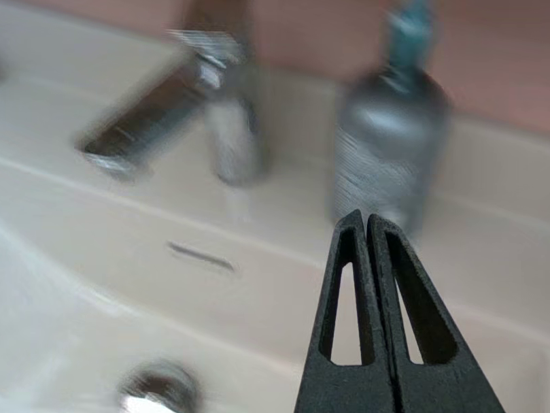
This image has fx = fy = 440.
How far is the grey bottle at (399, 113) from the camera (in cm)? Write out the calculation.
Actual size ~ 6.9 cm
Edge pixels: (343, 103), (448, 122)
Size in the image = sqrt((448 - 343)**2 + (122 - 103)**2) = 107 px
Depth = focal length * actual size / size in the image = 440 * 6.9 / 107 = 28.4 cm
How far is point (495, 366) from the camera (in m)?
0.329
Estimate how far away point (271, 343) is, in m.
0.396
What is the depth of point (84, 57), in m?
0.432
